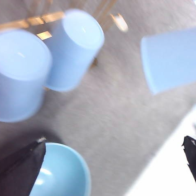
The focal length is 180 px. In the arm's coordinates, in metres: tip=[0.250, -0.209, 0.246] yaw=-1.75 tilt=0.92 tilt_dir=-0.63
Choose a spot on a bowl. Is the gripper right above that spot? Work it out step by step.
Bowl: pixel (63, 172)
Going straight down, the gripper lands at: (48, 167)
Gap right in the image: about 0.023 m
Gap up in the image: about -0.006 m
Image right, in the arm's axes = (cos(yaw), sin(yaw)) = (cos(-1.75), sin(-1.75)) = (-0.178, -0.984)
Image up, in the arm's axes = (-sin(yaw), cos(yaw)) = (0.984, -0.178)
Move = gap right * image right + gap up * image up = 0.023 * (-0.178, -0.984) + (-0.006) * (0.984, -0.178) = (-0.010, -0.022) m
Goal = tip + move = (0.250, -0.209) + (-0.010, -0.022) = (0.240, -0.231) m
Distance to move = sqrt((-0.010)^2 + (-0.022)^2) = 0.024 m
Lined up (within 0.02 m)? 0.024 >= 0.02, so no
